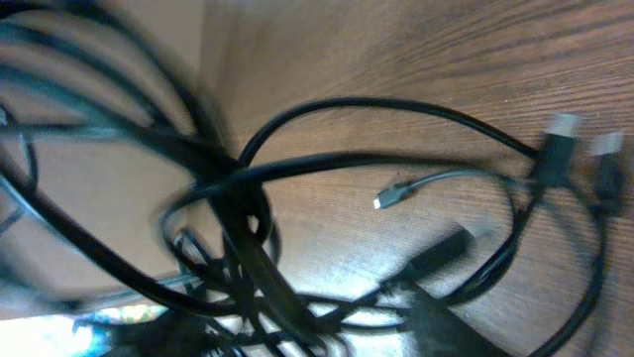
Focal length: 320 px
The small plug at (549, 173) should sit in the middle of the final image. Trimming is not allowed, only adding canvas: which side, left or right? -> Right.
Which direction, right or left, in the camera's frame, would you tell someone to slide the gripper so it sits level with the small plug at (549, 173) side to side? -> Right.
